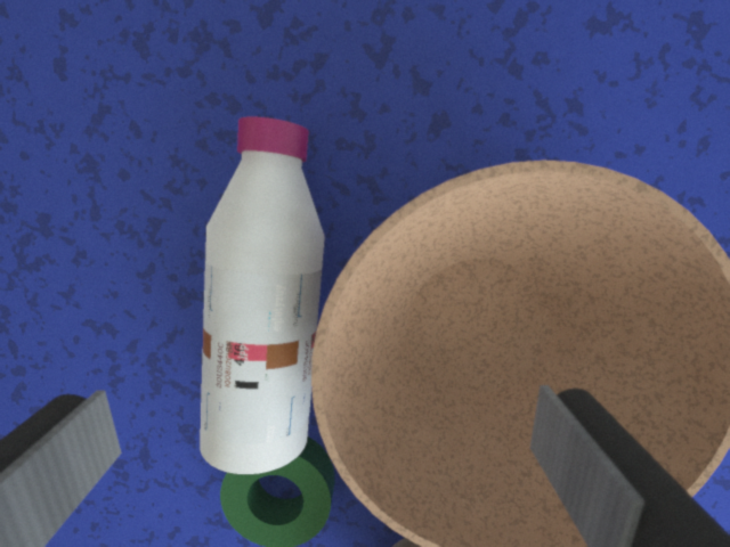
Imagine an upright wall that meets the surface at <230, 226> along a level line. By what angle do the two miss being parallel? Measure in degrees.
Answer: 60°
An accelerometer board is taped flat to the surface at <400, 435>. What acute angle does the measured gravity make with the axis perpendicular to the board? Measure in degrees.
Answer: 56°
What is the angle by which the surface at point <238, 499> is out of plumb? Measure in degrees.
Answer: 90°
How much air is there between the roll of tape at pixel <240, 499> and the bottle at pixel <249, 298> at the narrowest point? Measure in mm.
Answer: 12 mm
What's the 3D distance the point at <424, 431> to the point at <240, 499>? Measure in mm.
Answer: 112 mm
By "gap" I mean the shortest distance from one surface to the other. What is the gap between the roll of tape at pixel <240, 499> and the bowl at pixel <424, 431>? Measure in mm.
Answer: 49 mm
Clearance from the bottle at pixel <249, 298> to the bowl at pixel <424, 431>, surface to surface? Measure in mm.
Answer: 15 mm
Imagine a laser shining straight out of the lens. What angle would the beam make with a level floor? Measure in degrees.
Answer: 80°
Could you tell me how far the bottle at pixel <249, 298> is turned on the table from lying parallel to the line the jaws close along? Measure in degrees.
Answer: 83°
